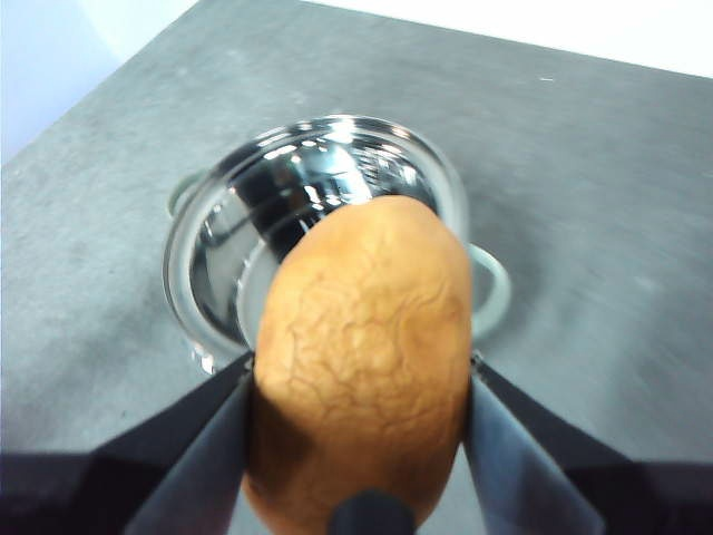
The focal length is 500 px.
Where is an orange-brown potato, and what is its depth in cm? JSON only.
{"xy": [362, 367], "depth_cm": 9.5}
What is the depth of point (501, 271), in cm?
34.2
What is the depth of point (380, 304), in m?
0.099
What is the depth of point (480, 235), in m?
0.499
